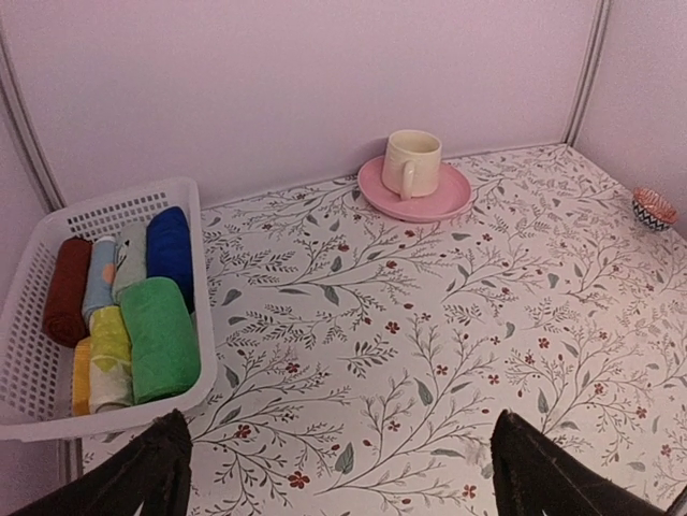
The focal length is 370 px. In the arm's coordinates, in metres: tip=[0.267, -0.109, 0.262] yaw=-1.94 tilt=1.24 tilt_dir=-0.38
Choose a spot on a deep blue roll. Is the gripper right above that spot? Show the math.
Deep blue roll: at (167, 252)
Spot straight below the gripper: (333, 515)
Error right in the picture ≈ -0.207 m
Error up in the picture ≈ 0.266 m
Picture right, in the arm's axes = (cos(yaw), sin(yaw)) = (cos(-1.94), sin(-1.94)) = (-0.361, -0.933)
Picture up, in the arm's axes = (-sin(yaw), cos(yaw)) = (0.933, -0.361)
Move = error right · picture right + error up · picture up = -0.207 · (-0.361, -0.933) + 0.266 · (0.933, -0.361) = (0.323, 0.097) m
Goal = tip + move = (0.267, -0.109) + (0.323, 0.097) = (0.590, -0.012) m
Distance to move = √(0.323² + 0.097²) = 0.337 m
Lined up (within 0.02 m)? 0.337 ≥ 0.02, so no
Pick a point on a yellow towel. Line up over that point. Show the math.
Yellow towel: at (82, 354)
Spot straight below the gripper: (333, 515)
Error right in the picture ≈ -0.294 m
Error up in the picture ≈ 0.131 m
Picture right, in the arm's axes = (cos(yaw), sin(yaw)) = (cos(-1.94), sin(-1.94)) = (-0.361, -0.933)
Picture up, in the arm's axes = (-sin(yaw), cos(yaw)) = (0.933, -0.361)
Move = error right · picture right + error up · picture up = -0.294 · (-0.361, -0.933) + 0.131 · (0.933, -0.361) = (0.228, 0.227) m
Goal = tip + move = (0.267, -0.109) + (0.228, 0.227) = (0.495, 0.118) m
Distance to move = √(0.228² + 0.227²) = 0.322 m
Already lined up (within 0.02 m)? 0.322 ≥ 0.02, so no
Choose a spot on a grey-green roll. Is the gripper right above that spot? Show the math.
Grey-green roll: at (165, 355)
Spot straight below the gripper: (333, 515)
Error right in the picture ≈ -0.159 m
Error up in the picture ≈ 0.122 m
Picture right, in the arm's axes = (cos(yaw), sin(yaw)) = (cos(-1.94), sin(-1.94)) = (-0.361, -0.933)
Picture up, in the arm's axes = (-sin(yaw), cos(yaw)) = (0.933, -0.361)
Move = error right · picture right + error up · picture up = -0.159 · (-0.361, -0.933) + 0.122 · (0.933, -0.361) = (0.171, 0.104) m
Goal = tip + move = (0.267, -0.109) + (0.171, 0.104) = (0.438, -0.005) m
Distance to move = √(0.171² + 0.104²) = 0.200 m
Lined up (within 0.02 m)? 0.200 ≥ 0.02, so no
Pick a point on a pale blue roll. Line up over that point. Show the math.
Pale blue roll: at (101, 271)
Spot straight below the gripper: (333, 515)
Error right in the picture ≈ -0.308 m
Error up in the picture ≈ 0.243 m
Picture right, in the arm's axes = (cos(yaw), sin(yaw)) = (cos(-1.94), sin(-1.94)) = (-0.361, -0.933)
Picture up, in the arm's axes = (-sin(yaw), cos(yaw)) = (0.933, -0.361)
Move = error right · picture right + error up · picture up = -0.308 · (-0.361, -0.933) + 0.243 · (0.933, -0.361) = (0.338, 0.200) m
Goal = tip + move = (0.267, -0.109) + (0.338, 0.200) = (0.605, 0.091) m
Distance to move = √(0.338² + 0.200²) = 0.393 m
Already lined up (within 0.02 m)? 0.393 ≥ 0.02, so no
